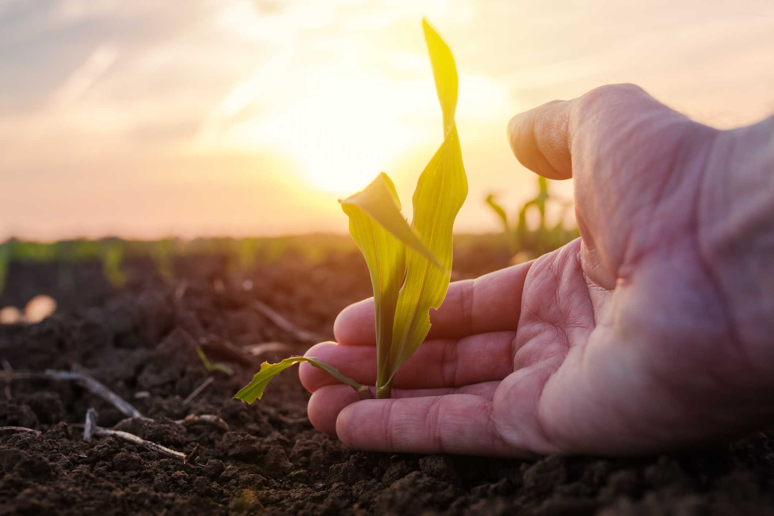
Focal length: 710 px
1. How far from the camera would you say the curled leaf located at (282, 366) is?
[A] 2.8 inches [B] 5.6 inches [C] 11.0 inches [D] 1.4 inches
C
